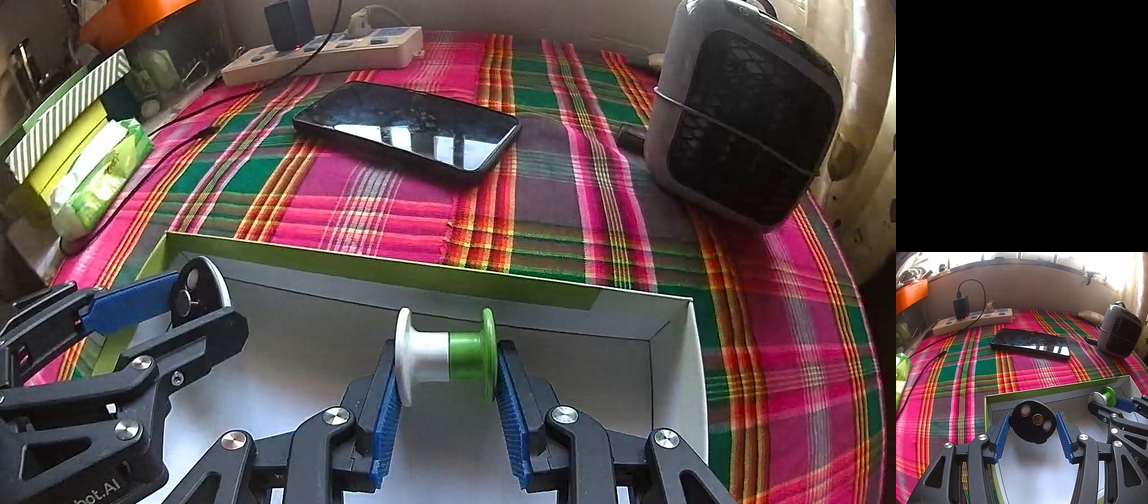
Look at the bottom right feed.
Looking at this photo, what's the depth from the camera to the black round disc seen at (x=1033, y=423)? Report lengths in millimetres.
108 millimetres.

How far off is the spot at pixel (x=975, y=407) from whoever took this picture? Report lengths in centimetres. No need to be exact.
15 centimetres.

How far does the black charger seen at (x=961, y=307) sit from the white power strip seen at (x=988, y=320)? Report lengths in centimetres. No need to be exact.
10 centimetres.

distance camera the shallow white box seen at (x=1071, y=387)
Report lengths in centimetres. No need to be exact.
14 centimetres.

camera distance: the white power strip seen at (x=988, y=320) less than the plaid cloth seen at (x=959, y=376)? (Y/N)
N.

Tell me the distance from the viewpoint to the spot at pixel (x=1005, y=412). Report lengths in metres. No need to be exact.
0.14 metres.

